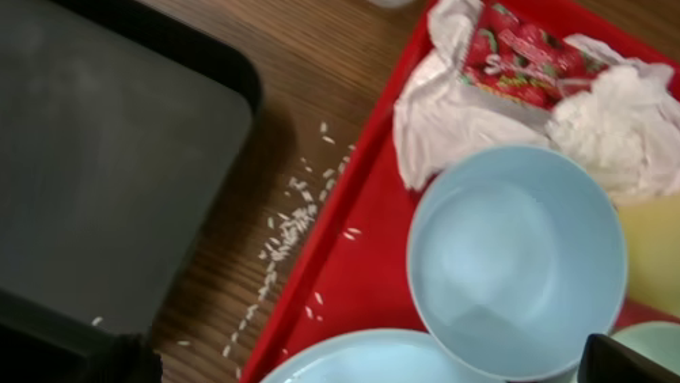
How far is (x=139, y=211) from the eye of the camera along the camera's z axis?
0.816 feet

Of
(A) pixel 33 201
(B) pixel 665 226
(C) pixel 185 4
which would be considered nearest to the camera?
(B) pixel 665 226

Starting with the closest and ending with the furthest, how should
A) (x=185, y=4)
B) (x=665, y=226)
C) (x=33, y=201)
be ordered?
(x=665, y=226) → (x=33, y=201) → (x=185, y=4)

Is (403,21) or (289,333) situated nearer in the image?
(289,333)

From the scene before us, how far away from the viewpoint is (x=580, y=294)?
0.784 feet

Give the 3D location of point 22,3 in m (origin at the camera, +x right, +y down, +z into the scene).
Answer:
(-0.173, -0.103, 0.254)

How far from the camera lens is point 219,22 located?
0.267m

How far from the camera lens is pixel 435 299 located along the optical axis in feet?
0.833

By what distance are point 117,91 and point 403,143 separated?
0.535 feet

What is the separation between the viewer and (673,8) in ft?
0.971

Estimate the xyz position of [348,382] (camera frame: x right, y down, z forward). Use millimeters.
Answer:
(5, 107, 245)

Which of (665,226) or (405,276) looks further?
(405,276)

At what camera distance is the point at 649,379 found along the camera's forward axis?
6.8 centimetres

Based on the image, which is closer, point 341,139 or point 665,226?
point 665,226

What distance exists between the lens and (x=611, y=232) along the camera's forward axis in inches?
8.85

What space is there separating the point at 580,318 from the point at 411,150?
13.2cm

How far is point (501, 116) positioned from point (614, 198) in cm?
9.2

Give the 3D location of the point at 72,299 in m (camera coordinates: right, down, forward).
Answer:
(-0.142, 0.058, 0.242)

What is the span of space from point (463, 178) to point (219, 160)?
0.455 feet

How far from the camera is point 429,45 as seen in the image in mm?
267

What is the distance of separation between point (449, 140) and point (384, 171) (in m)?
0.043

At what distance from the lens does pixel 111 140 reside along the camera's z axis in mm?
251

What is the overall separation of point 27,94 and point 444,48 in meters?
0.232
